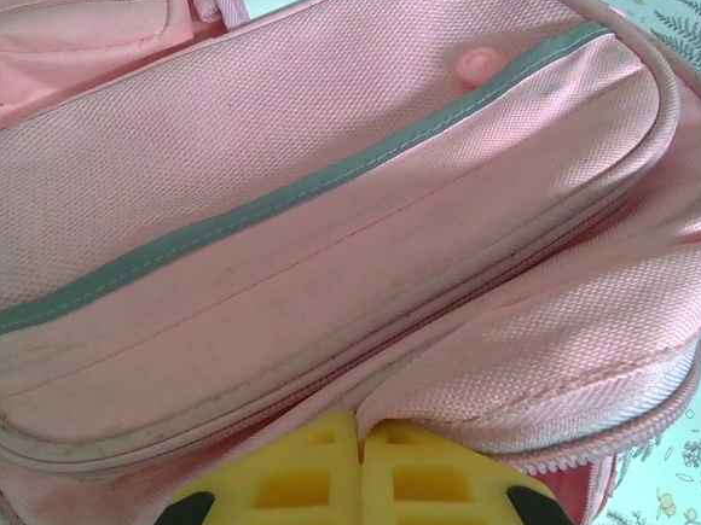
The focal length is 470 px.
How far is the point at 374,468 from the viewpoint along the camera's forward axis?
0.227 ft

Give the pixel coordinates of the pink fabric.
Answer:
(323, 252)

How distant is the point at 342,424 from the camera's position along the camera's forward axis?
0.084 meters

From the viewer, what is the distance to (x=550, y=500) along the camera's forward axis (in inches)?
2.40

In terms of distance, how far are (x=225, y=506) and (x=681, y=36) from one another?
19.78 inches

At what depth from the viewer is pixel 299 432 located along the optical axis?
82 millimetres

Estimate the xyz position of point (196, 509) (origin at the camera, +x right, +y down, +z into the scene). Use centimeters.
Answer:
(-2.0, 3.2, 6.0)

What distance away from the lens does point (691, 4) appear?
1.343 ft

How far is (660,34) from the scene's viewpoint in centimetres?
39.3

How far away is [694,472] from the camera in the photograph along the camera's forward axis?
0.314 m

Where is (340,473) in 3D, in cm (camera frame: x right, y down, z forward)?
(-0.2, 3.1, 6.9)

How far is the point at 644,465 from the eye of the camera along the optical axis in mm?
307
